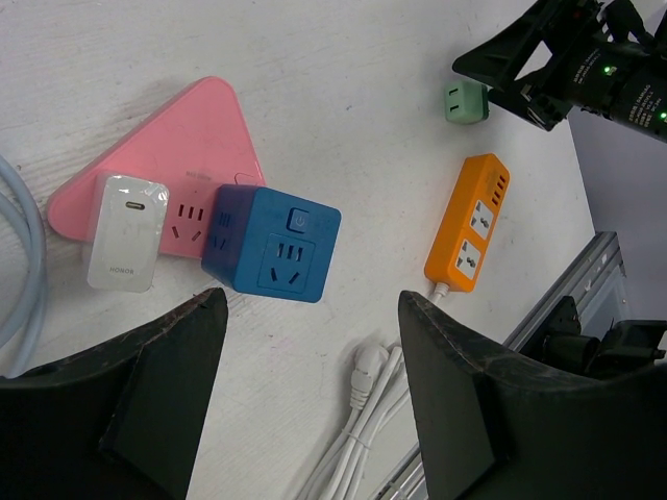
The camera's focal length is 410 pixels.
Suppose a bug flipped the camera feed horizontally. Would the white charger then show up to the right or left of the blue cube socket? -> right
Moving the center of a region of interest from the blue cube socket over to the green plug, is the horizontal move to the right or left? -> right
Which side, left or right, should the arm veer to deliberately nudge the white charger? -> left
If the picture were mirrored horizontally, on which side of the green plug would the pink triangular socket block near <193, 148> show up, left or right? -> right
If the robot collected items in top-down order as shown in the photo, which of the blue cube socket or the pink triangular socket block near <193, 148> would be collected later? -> the blue cube socket
